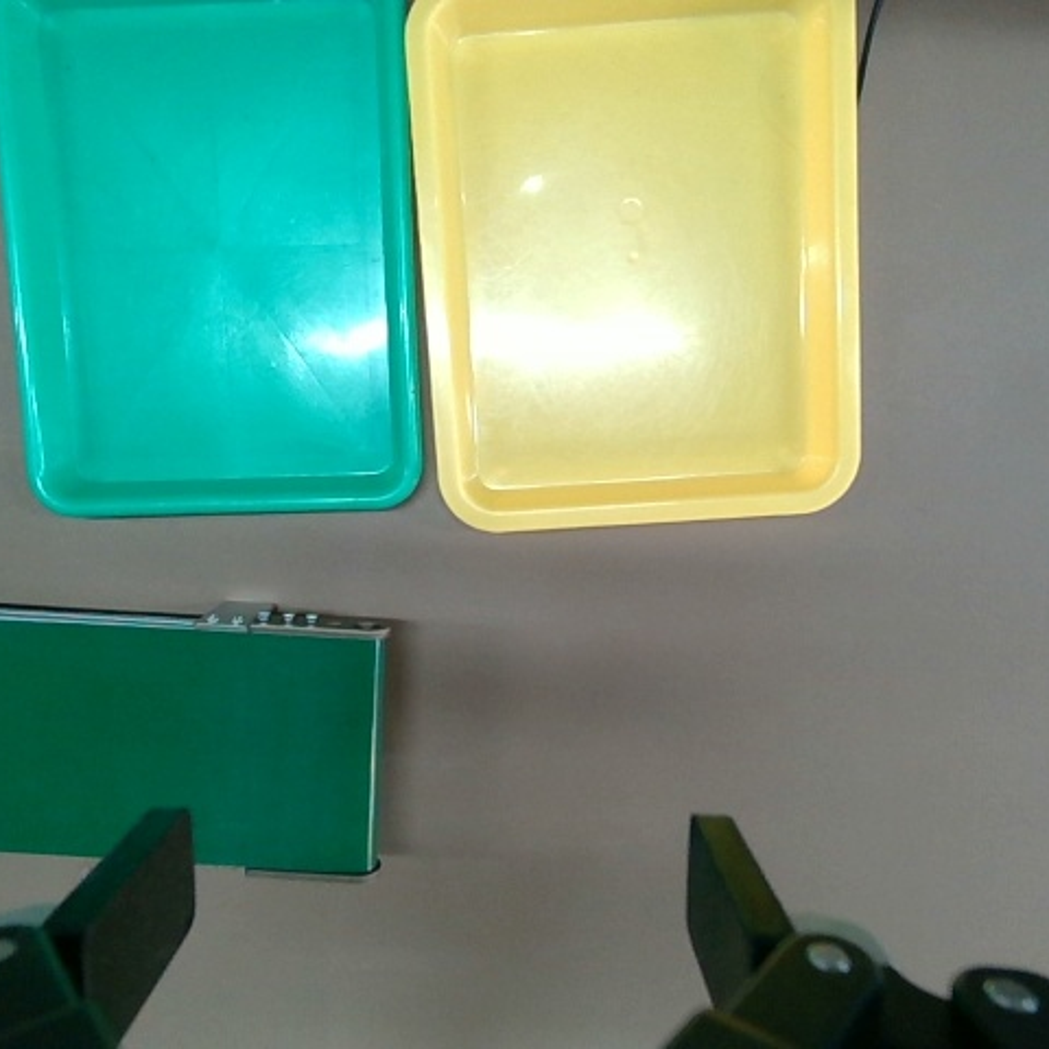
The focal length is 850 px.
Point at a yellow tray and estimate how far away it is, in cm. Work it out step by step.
Position in the image: (637, 164)
Opposite edges: (422, 265), (855, 262)
Span in pixels = sqrt((855 - 422)^2 + (265 - 262)^2) = 433 px
True span: about 26.4 cm
Depth = focal length * true span / span in pixels = 850 * 26.4 / 433 = 51.8 cm
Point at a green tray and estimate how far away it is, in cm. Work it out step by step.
Position in the image: (204, 158)
Opposite edges: (10, 261), (411, 245)
Span in pixels = sqrt((411 - 10)^2 + (261 - 245)^2) = 401 px
True span: about 25.1 cm
Depth = focal length * true span / span in pixels = 850 * 25.1 / 401 = 53.2 cm
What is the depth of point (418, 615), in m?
0.572
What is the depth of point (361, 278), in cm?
54.2
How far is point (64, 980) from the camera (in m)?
0.106
